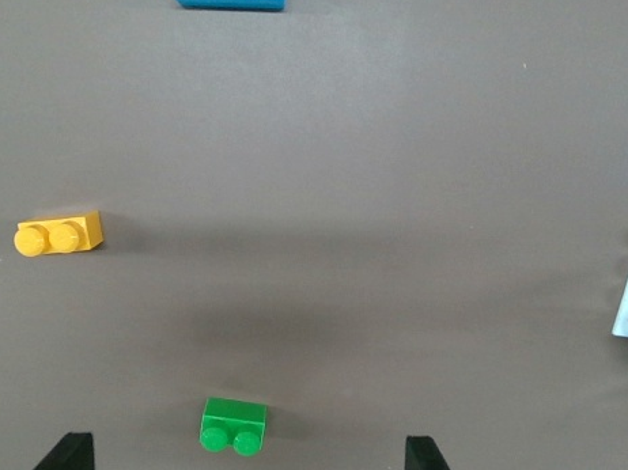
> Which way — right or left — should the gripper move to line up with the green brick at (234, 424)?
Left
> Is the yellow block at (71, 234) to the left or right of the green brick at (234, 424) in the image?
Left
> Considering only up and down in the image, which one takes the gripper away from the yellow block at (71, 234)?
Down
